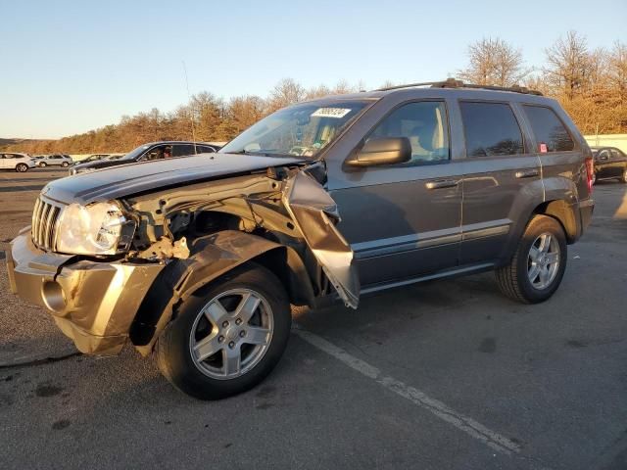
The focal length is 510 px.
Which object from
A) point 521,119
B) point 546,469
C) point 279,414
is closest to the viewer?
point 546,469

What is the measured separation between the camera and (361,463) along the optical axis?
8.43 feet

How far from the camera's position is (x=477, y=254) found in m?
4.56

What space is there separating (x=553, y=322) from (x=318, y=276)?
2455 millimetres

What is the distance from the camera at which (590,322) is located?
4613 mm

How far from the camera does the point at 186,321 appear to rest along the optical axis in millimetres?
2957

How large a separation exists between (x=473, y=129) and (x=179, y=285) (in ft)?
9.75

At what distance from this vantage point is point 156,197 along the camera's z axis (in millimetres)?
2924

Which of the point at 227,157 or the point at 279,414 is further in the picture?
the point at 227,157

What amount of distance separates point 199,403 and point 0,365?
1595mm

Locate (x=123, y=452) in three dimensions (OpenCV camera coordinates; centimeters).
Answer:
(-98, 113, 264)

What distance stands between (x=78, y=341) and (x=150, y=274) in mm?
622

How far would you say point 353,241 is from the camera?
3695 millimetres

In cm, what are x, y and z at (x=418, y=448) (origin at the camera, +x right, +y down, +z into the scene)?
(56, 113, 270)

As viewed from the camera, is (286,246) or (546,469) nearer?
(546,469)

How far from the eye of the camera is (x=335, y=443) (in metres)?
2.74

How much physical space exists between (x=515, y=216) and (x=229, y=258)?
2939mm

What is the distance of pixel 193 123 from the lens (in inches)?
366

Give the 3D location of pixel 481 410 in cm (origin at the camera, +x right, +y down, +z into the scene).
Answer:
(102, 106, 309)

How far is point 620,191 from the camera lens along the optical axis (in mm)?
16016

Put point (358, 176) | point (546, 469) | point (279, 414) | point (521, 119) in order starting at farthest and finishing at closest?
point (521, 119), point (358, 176), point (279, 414), point (546, 469)

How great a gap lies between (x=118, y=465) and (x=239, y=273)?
3.93 feet

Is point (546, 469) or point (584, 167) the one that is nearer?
point (546, 469)
